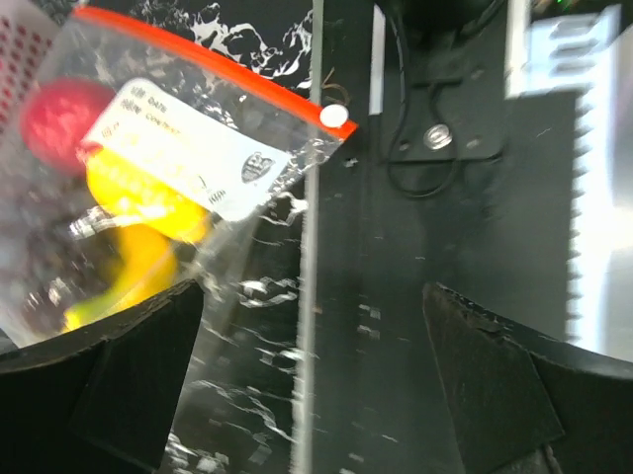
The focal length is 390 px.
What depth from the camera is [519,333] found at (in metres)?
0.094

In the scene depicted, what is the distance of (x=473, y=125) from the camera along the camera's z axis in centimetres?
21.7

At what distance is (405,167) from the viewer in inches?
9.39

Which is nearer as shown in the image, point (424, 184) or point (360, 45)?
point (424, 184)

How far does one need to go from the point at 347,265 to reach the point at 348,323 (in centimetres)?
3.9

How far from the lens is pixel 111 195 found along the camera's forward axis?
25.1 cm

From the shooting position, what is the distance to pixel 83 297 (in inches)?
9.42

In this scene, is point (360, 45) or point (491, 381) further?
point (360, 45)

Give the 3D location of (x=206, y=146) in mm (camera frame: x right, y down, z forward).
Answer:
(-70, -59, 241)

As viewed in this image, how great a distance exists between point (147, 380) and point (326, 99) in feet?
0.734

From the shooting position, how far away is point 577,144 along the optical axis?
7.96 inches

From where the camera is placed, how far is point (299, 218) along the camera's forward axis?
270 mm

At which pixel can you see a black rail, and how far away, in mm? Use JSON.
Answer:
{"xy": [445, 198], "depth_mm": 228}

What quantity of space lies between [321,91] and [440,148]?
0.319 feet

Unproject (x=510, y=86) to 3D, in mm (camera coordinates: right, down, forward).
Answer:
(107, -86, 212)

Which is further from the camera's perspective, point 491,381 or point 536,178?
point 536,178

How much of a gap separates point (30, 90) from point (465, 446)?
0.354 m

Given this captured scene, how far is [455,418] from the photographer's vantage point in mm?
114
